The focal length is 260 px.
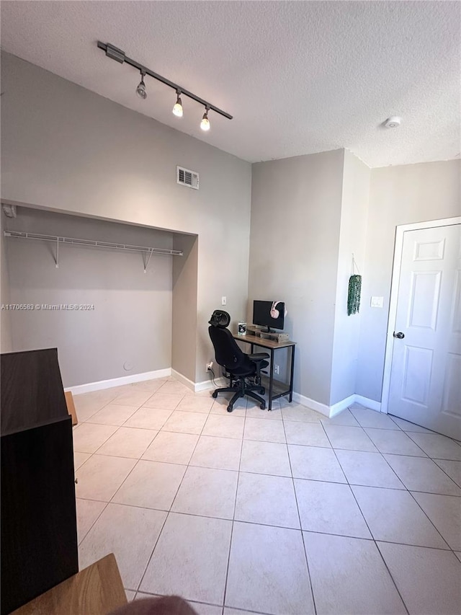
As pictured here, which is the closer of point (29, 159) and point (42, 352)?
point (42, 352)

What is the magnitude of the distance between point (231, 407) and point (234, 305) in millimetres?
1337

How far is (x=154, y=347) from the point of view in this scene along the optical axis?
3.65m

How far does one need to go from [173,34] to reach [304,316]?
2584 mm

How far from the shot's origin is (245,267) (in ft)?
11.8

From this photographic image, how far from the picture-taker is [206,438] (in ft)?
7.68

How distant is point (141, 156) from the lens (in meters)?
2.54

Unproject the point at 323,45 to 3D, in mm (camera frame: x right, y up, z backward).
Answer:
(573, 1623, -1579)

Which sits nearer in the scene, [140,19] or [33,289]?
[140,19]

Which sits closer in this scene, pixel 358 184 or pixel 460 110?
pixel 460 110

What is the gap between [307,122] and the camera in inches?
91.6

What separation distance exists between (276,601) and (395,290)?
2797mm

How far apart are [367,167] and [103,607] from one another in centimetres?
379

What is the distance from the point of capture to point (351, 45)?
61.6 inches

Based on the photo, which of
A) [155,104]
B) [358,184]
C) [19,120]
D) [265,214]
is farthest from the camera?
[265,214]

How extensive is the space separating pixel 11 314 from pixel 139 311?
4.34ft

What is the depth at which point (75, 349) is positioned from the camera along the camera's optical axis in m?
3.02

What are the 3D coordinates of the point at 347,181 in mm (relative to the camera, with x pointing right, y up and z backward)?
(1227, 1321, -2674)

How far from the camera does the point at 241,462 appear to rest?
2.05 m

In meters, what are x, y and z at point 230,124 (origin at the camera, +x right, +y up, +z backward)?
(0.00, 1.79, -2.50)

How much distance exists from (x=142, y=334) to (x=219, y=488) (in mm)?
2268

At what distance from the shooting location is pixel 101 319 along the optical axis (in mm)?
3188

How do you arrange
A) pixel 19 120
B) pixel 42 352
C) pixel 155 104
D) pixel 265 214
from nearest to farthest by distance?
pixel 42 352 → pixel 19 120 → pixel 155 104 → pixel 265 214
